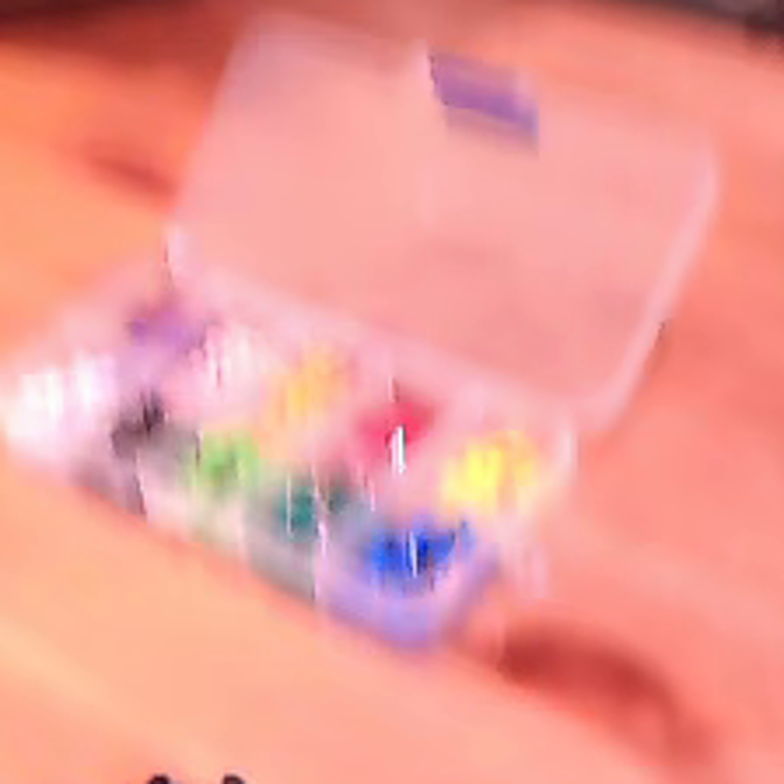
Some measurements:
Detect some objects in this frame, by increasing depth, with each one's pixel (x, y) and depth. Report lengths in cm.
colorful push pin: [400, 558]; 32.2 cm
colorful push pin: [502, 474]; 33.6 cm

